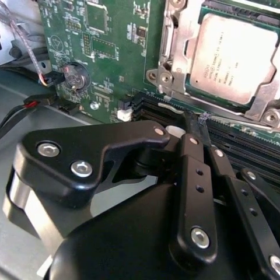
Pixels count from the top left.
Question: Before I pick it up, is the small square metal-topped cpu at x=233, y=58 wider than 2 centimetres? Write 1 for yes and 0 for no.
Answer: 1

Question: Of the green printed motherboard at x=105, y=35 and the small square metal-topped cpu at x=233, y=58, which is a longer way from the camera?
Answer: green printed motherboard

